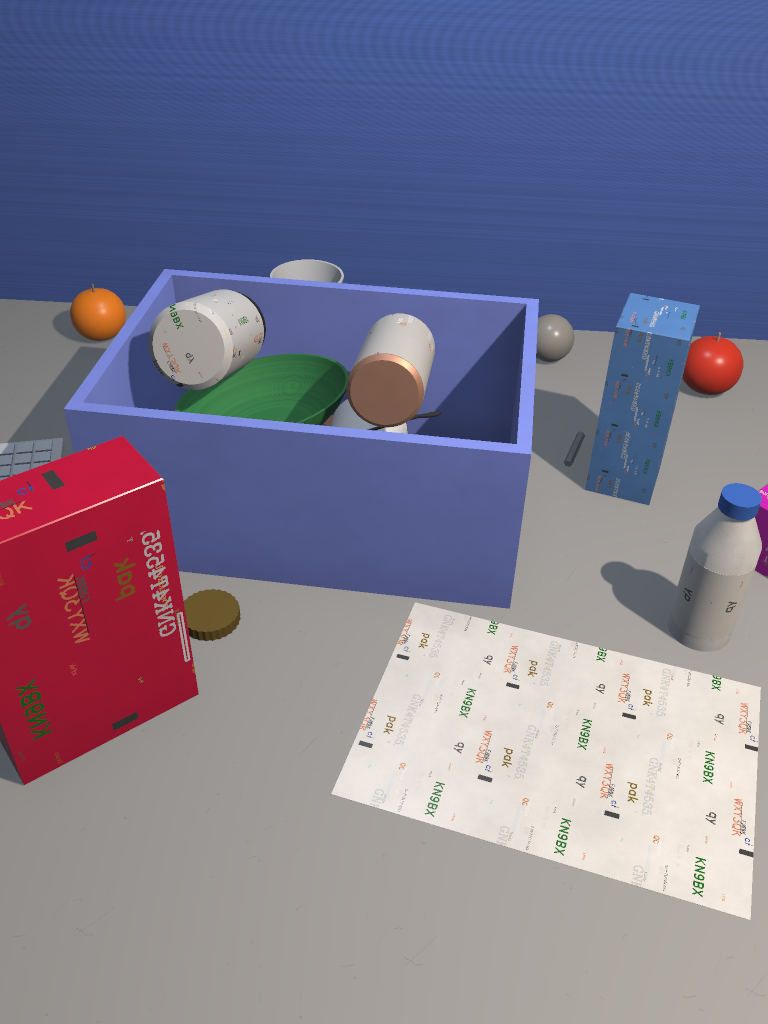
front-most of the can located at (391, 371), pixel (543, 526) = The can located at (391, 371)
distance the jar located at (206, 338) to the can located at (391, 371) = 16.7cm
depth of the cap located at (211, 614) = 83.6cm
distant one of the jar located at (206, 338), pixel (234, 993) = The jar located at (206, 338)
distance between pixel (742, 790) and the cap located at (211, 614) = 44.6cm
